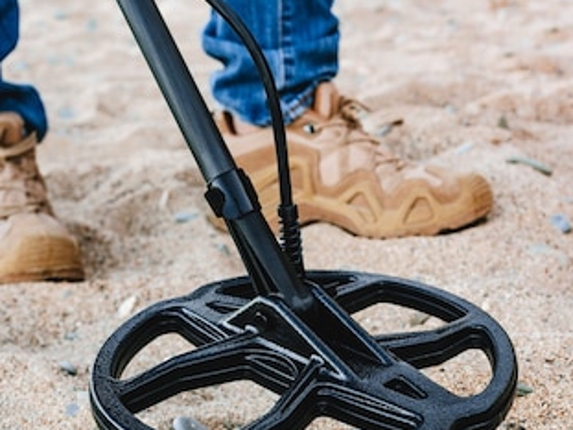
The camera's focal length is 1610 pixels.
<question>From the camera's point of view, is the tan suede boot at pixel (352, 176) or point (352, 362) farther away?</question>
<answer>tan suede boot at pixel (352, 176)</answer>
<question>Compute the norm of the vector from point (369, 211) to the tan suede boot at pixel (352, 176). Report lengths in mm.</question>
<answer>35</answer>
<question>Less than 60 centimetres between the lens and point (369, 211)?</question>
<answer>no</answer>
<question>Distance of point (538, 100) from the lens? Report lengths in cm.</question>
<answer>177.0</answer>
